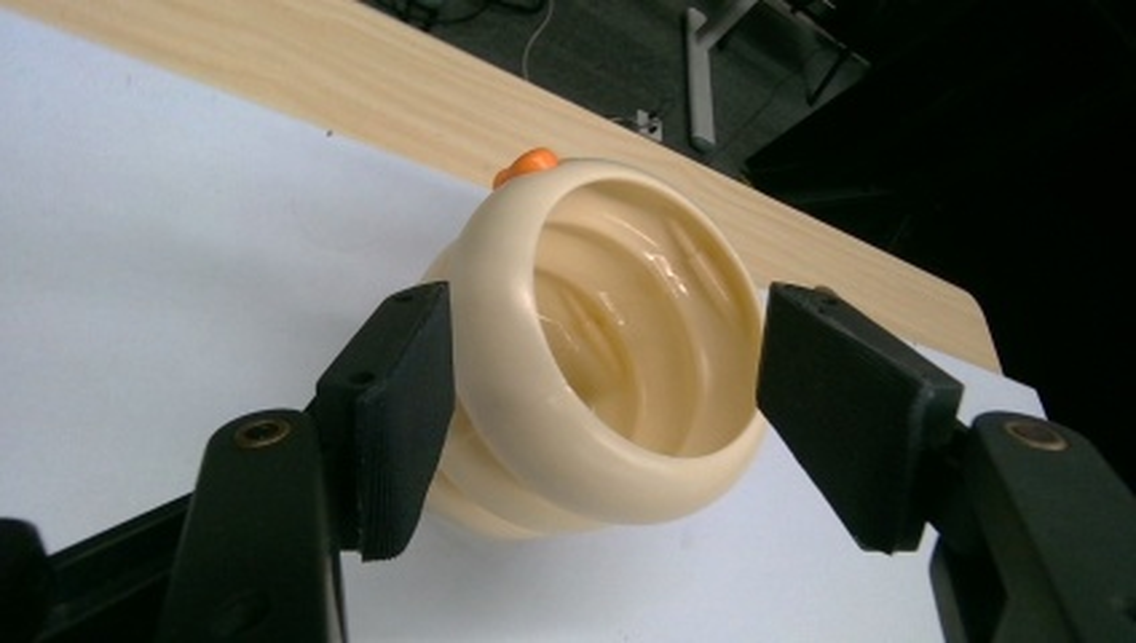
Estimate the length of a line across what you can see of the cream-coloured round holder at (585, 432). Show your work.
True size ≈ 9.7 cm
Edges: (592, 161), (596, 526)
Size in pixels = √((596 − 592)² + (526 − 161)²) = 365 px
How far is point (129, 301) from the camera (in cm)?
17.6
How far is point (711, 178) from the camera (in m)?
0.397
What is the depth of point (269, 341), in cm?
19.4
